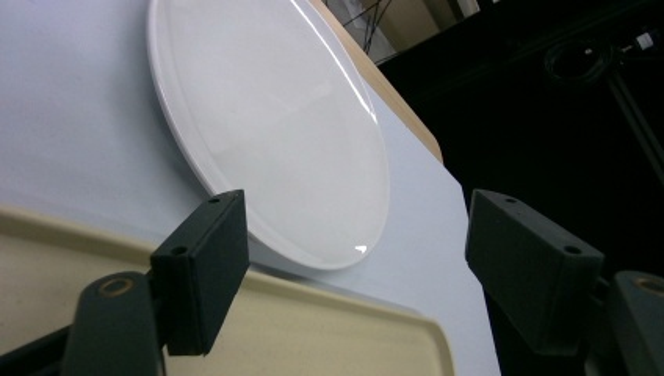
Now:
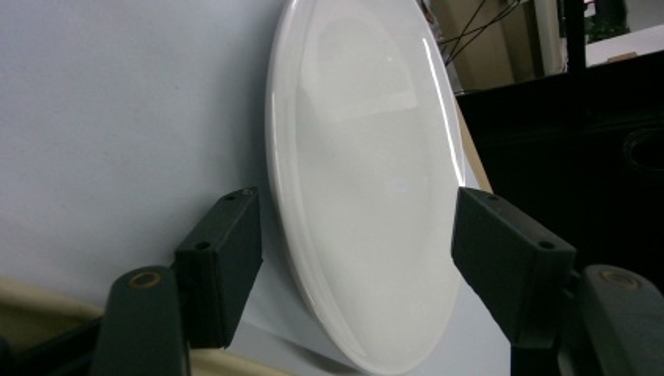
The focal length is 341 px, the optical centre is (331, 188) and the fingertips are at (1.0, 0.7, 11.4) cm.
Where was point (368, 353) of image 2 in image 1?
[323, 258]
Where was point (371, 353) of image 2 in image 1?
[325, 256]
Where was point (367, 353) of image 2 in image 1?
[322, 258]
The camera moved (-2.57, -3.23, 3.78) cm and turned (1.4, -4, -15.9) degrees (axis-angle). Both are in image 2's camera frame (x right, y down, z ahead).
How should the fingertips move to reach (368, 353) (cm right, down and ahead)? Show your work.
Same point in image 1: (323, 258)
Lens distortion: small
With the camera's turn undone = (323, 258) rotated by (-1.4, 4, 15.9) degrees = (326, 265)
Disparity in y = 265 - 353 = -88 px
Pixels from centre = 265 - 188 = 77 px
Depth = (focal length * move down - pixels from centre * move ahead) / disparity = (341 * (-3.23) - 77 * 3.78) / (-88) = (-1101.43 - 291.06) / (-88) = -1392.49 / (-88) = 15.8 cm
Right of the camera = (x - centre x) * depth / focal length = (368 - 331) * 15.8 / 341 = 1.7 cm
Down from the camera = (y - centre y) * depth / focal length = (353 - 188) * 15.8 / 341 = 7.6 cm
From the fingertips = (right, down, depth) - fingertips = (1.7, 7.6, 15.8) - (1.0, 0.7, 11.4) = (0.7, 6.9, 4.4) cm
Would the fingertips close on that exact spot? no
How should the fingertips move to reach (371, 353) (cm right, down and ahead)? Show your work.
Same point in image 1: (325, 256)
Lens distortion: small
With the camera's turn undone = (325, 256) rotated by (-1.4, 4, 15.9) degrees = (329, 264)
Disparity in y = 264 - 353 = -89 px
Pixels from centre = 264 - 188 = 76 px
Depth = (focal length * move down - pixels from centre * move ahead) / disparity = (341 * (-3.23) - 76 * 3.78) / (-89) = (-1101.43 - 287.28) / (-89) = -1388.71 / (-89) = 15.6 cm
Right of the camera = (x - centre x) * depth / focal length = (371 - 331) * 15.6 / 341 = 1.8 cm
Down from the camera = (y - centre y) * depth / focal length = (353 - 188) * 15.6 / 341 = 7.5 cm
From the fingertips = (right, down, depth) - fingertips = (1.8, 7.5, 15.6) - (1.0, 0.7, 11.4) = (0.8, 6.8, 4.2) cm
Would the fingertips close on that exact spot? no
